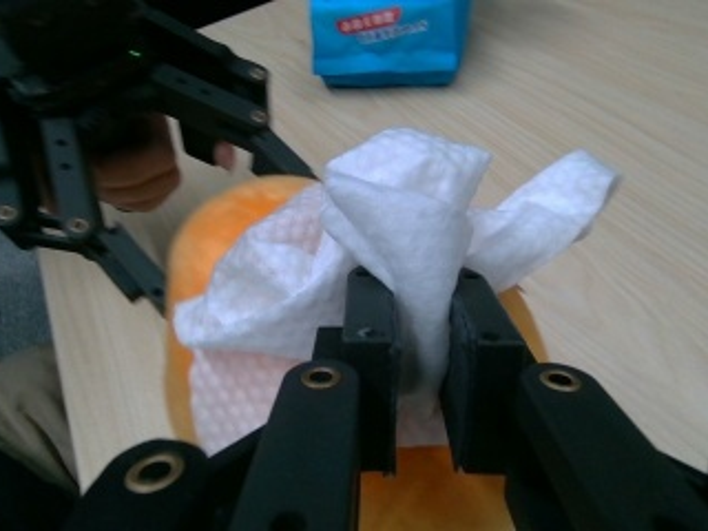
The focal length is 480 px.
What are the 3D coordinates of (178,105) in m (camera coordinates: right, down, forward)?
(-0.071, -0.065, 0.197)

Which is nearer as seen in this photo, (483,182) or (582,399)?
(582,399)

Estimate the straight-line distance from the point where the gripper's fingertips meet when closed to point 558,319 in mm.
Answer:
145

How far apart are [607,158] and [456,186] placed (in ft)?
0.803

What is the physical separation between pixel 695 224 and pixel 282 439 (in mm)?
275

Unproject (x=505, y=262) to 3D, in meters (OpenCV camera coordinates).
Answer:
(0.033, -0.001, 0.105)

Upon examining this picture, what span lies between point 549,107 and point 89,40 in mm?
284

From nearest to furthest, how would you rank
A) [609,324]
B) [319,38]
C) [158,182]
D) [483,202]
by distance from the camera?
[609,324] → [158,182] → [483,202] → [319,38]

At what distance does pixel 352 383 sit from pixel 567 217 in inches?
2.40

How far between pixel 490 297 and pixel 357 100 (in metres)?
0.320

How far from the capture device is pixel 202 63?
7.96 inches

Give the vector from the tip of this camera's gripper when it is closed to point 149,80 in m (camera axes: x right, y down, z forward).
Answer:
(-0.093, -0.081, 0.082)

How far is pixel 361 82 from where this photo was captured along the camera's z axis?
14.85 inches

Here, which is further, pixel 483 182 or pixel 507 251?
pixel 483 182

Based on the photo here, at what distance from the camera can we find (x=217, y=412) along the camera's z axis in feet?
0.329

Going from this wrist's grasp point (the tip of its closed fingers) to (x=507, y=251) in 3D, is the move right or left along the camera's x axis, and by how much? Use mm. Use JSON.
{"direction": "right", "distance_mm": 22}

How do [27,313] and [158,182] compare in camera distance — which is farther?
[27,313]

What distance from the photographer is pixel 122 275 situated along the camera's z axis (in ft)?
0.551

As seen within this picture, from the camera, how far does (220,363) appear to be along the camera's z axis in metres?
0.100

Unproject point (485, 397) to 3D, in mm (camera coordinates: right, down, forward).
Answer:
(20, 20, 74)

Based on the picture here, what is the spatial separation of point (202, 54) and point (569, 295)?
0.201 meters

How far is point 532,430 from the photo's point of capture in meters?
0.063

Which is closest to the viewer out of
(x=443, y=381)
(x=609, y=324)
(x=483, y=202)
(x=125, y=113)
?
(x=443, y=381)

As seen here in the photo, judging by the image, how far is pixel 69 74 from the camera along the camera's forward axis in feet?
0.596

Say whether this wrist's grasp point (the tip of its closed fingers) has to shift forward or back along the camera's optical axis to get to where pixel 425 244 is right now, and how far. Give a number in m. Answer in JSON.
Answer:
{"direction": "back", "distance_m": 0.024}

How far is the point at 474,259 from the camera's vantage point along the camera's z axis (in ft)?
0.345

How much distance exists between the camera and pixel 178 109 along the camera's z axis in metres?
0.198
